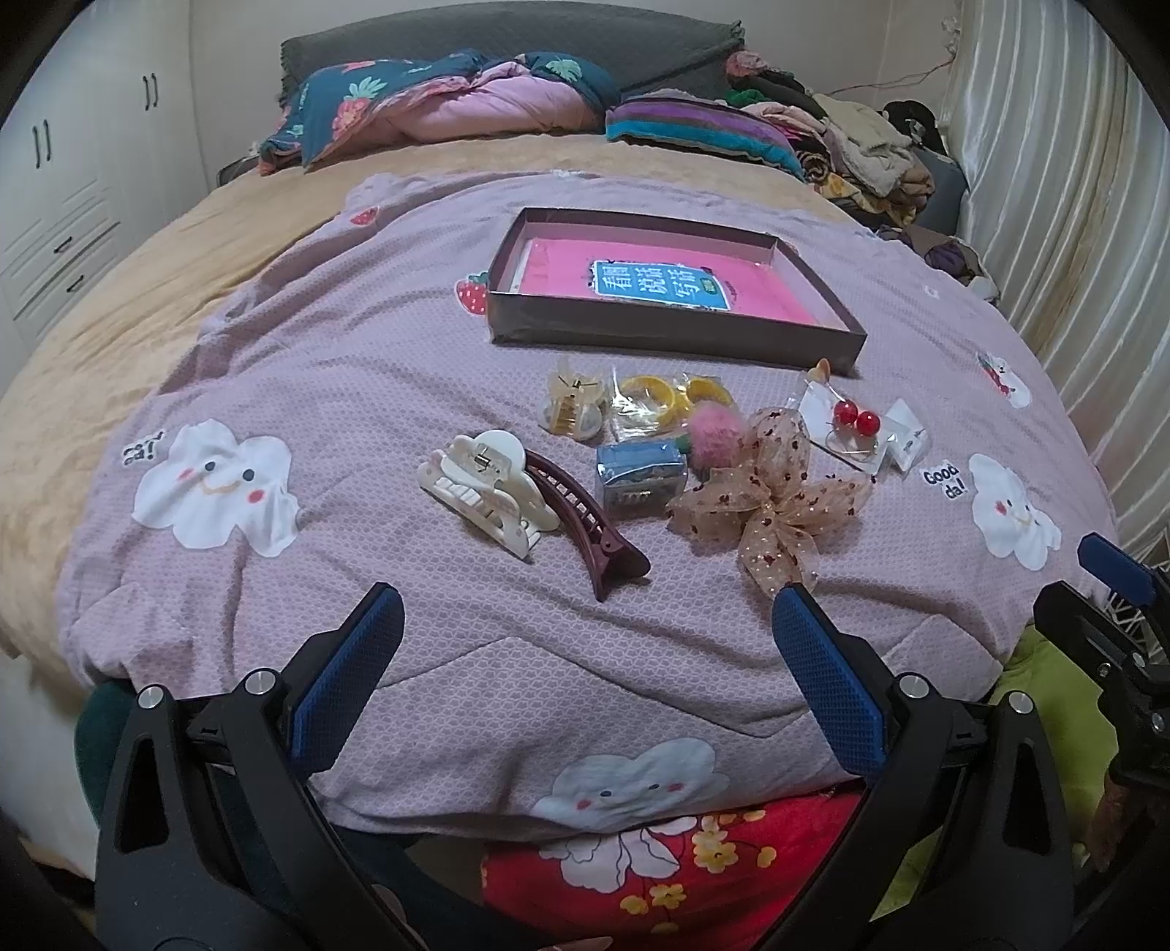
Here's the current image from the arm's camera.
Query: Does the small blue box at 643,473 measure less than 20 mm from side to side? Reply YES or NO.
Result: NO.
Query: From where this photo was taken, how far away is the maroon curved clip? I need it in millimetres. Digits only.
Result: 190
